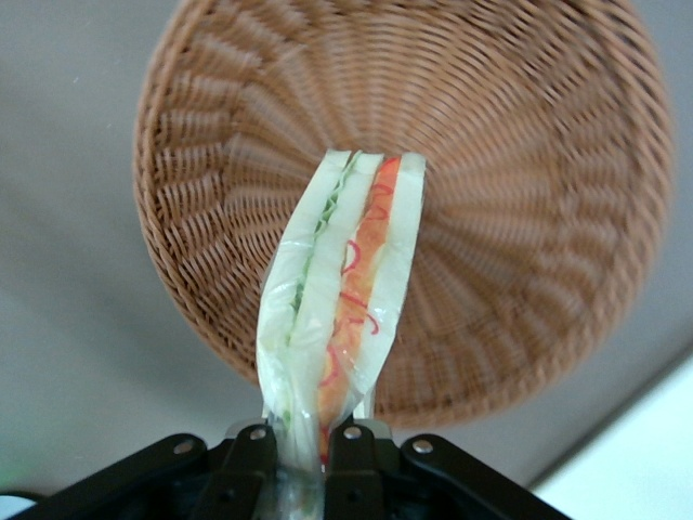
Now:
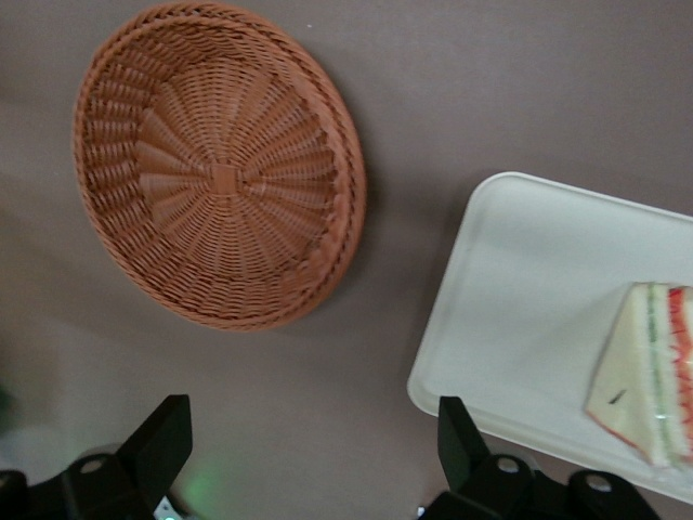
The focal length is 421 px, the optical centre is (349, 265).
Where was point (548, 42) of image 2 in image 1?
out of view
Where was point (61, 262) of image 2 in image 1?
[33, 211]
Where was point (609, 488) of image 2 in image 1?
on the gripper
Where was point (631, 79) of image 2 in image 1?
out of view
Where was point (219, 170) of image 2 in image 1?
hidden
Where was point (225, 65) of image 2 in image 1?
[459, 31]
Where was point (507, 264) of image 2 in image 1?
out of view
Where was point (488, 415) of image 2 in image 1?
out of view
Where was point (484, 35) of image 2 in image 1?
out of view
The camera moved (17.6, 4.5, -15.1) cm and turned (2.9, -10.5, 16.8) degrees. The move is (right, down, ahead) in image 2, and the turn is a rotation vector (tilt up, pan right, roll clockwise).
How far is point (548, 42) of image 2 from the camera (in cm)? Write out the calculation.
In image 1: out of view, so can't triangulate
Estimated depth ≈ 32.5 cm
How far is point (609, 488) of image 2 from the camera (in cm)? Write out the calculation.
In image 1: it moves with the camera, so can't triangulate
Estimated depth ≈ 9.2 cm
